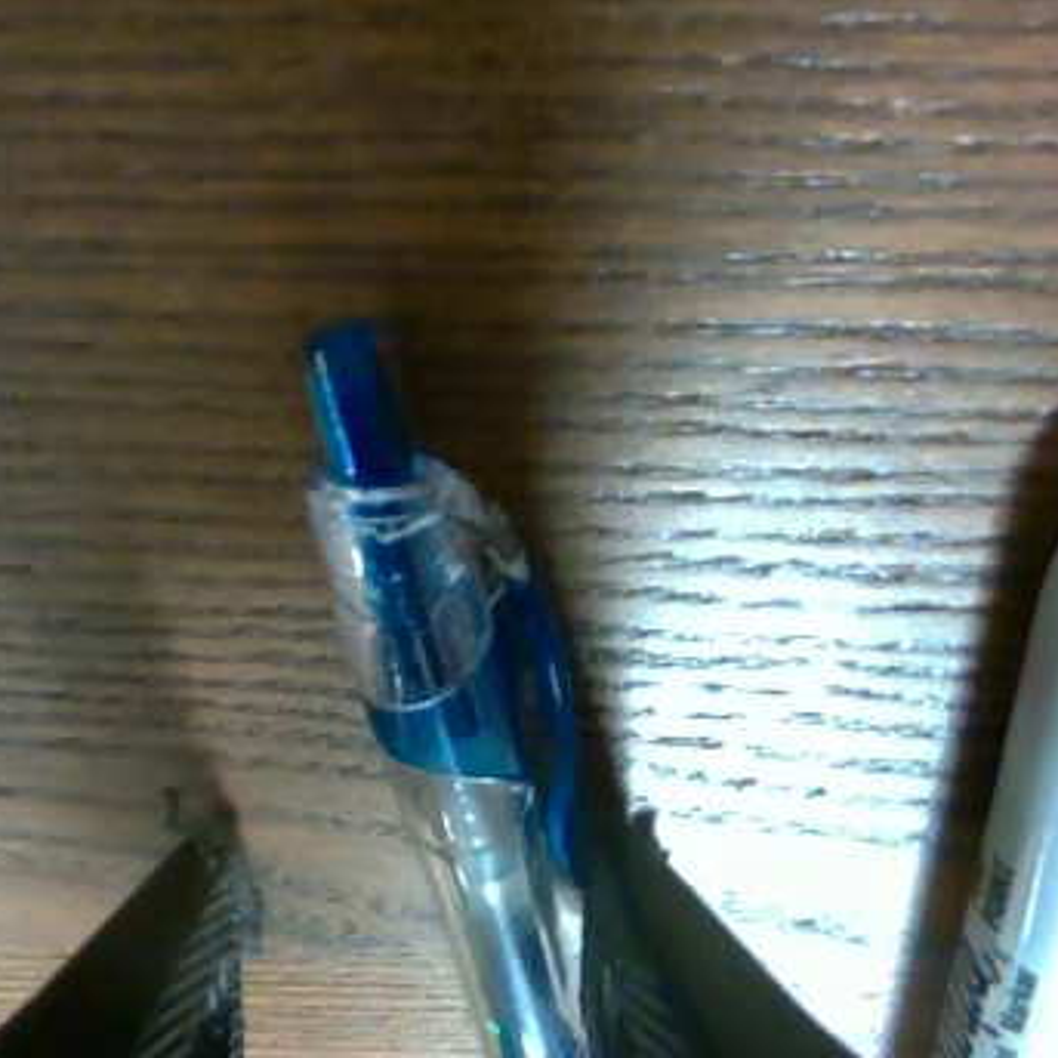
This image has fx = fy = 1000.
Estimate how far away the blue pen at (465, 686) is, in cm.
8.5
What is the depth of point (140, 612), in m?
0.085
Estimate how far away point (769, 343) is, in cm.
7.4
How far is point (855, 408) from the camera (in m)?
0.076
